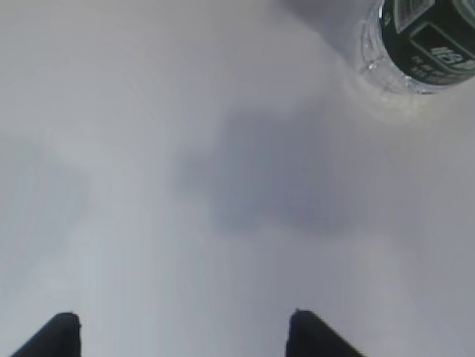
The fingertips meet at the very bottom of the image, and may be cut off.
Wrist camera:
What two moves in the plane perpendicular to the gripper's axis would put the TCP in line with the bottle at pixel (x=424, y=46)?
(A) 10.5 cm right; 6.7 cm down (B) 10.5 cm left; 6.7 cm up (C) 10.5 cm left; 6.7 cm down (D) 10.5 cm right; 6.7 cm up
D
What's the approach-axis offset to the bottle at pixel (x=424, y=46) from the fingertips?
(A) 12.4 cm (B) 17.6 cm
A
